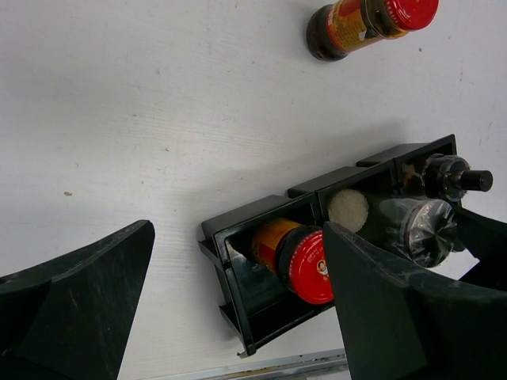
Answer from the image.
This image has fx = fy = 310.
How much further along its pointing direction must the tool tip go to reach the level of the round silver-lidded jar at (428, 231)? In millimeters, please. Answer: Approximately 79 millimeters
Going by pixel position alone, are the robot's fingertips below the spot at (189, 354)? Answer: No
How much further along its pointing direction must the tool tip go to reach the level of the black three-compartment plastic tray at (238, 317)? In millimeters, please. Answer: Approximately 18 millimeters
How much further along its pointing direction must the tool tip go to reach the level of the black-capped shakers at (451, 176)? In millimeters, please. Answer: Approximately 168 millimeters
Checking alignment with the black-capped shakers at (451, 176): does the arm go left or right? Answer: Right
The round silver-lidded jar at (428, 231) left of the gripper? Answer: No
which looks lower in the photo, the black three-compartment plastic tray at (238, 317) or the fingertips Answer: The black three-compartment plastic tray at (238, 317)
